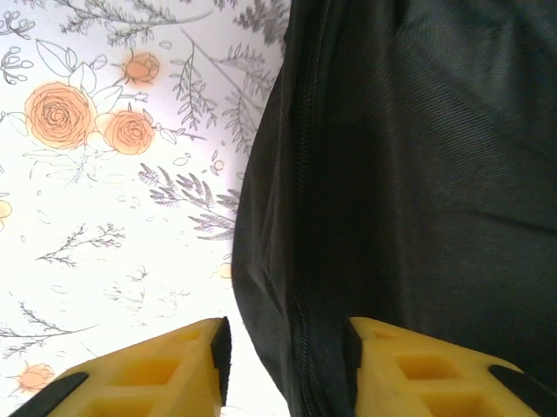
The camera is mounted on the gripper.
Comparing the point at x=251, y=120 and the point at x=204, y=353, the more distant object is the point at x=251, y=120.
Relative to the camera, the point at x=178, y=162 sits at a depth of 8.3 in.
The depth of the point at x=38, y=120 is 7.8 in.
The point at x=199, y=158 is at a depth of 8.3 in.
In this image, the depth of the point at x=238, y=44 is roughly 8.3 in.
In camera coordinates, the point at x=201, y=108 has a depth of 8.2 in.
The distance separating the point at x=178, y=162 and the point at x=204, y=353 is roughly 6.2 in.
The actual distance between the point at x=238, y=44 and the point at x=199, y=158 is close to 2.9 in.
